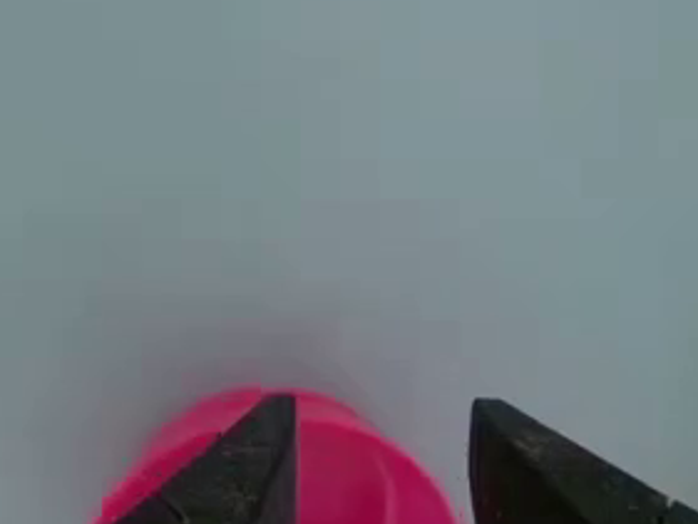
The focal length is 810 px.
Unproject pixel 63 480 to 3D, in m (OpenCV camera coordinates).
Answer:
(-0.095, 0.073, 0.259)

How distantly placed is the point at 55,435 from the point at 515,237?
0.546ft

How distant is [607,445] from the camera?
30.3cm

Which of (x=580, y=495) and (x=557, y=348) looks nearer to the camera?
(x=580, y=495)

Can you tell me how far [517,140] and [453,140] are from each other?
0.88 inches

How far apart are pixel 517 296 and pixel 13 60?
7.00 inches

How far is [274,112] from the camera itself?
248 mm

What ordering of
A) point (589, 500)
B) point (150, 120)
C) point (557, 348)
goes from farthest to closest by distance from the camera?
point (557, 348)
point (150, 120)
point (589, 500)

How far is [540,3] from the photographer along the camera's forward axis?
0.851 ft

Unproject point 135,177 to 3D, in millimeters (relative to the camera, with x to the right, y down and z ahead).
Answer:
(-66, -26, 243)

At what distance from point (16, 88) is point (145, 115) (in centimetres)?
3.7

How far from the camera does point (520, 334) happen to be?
0.284 meters

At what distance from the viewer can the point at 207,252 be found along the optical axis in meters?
0.253

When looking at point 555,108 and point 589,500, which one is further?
point 555,108

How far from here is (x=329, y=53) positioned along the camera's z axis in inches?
9.75

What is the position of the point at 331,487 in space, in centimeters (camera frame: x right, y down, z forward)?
(-0.6, 7.7, 27.1)

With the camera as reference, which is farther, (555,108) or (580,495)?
(555,108)

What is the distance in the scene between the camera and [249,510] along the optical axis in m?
0.073

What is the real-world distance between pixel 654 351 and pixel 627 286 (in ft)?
0.094

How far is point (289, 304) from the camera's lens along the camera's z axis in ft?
0.862

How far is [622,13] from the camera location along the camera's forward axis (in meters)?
0.266

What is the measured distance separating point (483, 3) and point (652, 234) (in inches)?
3.97

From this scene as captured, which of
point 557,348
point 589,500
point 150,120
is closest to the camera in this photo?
point 589,500
